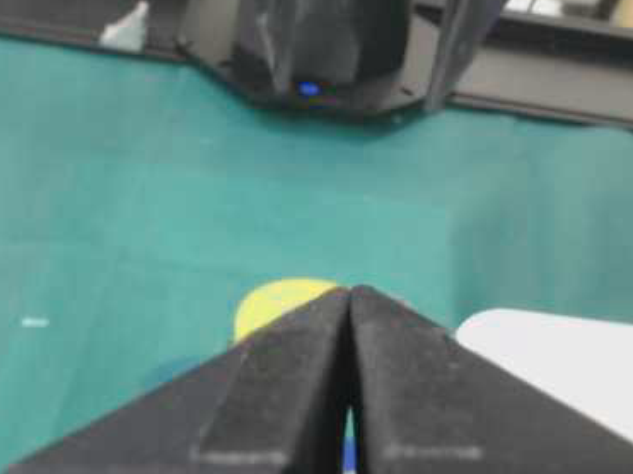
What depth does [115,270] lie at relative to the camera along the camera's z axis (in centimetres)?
59.4

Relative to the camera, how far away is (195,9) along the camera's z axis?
2.716ft

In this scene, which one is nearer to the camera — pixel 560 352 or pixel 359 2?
pixel 560 352

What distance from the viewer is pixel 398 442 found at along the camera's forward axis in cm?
9.0

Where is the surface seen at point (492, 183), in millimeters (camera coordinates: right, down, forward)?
(116, -35, 730)

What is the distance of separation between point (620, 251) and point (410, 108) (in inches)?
7.06

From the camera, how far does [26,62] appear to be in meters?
0.755

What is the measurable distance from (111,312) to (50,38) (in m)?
0.290

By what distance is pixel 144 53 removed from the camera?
30.92 inches

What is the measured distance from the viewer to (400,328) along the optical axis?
12.3cm

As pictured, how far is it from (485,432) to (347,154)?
2.096 feet

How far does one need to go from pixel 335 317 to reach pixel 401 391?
3.3 cm

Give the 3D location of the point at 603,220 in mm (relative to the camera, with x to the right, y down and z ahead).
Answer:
(186, -11, 716)

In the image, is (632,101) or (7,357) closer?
(7,357)

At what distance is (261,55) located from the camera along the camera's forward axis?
773mm

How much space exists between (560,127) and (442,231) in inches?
7.29

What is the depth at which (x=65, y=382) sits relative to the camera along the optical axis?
0.521 meters

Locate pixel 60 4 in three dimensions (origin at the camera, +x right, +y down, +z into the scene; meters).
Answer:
(-0.191, -0.174, 0.846)

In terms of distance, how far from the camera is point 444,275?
0.638 m

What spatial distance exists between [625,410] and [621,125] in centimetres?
32.3

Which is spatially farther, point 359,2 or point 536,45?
point 536,45

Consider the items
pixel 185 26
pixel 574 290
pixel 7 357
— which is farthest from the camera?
pixel 185 26

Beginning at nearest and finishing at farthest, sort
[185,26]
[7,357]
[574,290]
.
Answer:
[7,357], [574,290], [185,26]
